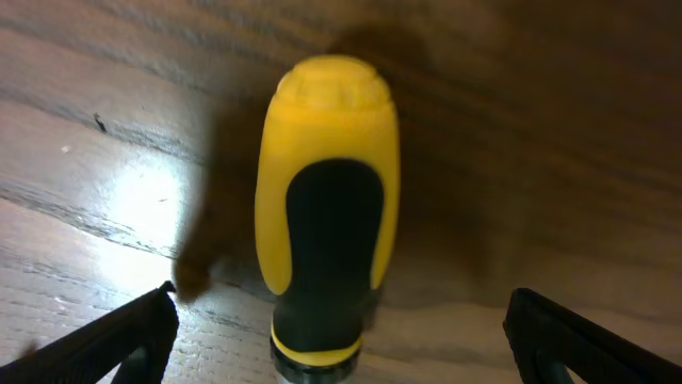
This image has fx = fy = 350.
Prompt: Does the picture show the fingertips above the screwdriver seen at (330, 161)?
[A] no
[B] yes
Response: [A]

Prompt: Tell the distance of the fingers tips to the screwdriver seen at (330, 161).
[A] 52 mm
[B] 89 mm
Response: [A]

